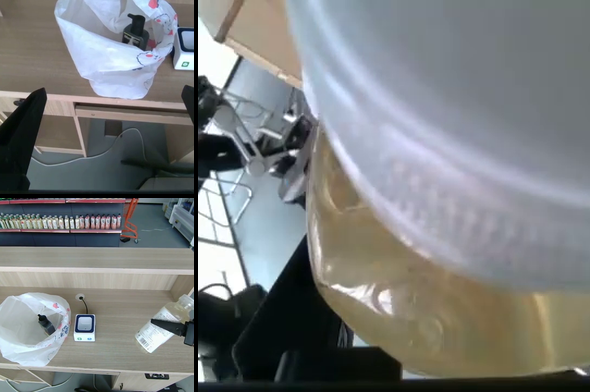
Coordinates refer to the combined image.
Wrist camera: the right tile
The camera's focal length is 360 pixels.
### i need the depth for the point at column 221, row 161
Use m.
Approximately 2.789m.

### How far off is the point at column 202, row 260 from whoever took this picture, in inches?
Approximately 110.3in.

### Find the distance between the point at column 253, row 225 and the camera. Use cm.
Approximately 290.1cm.

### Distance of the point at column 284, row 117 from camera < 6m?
Yes.

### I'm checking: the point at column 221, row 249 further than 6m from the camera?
No.

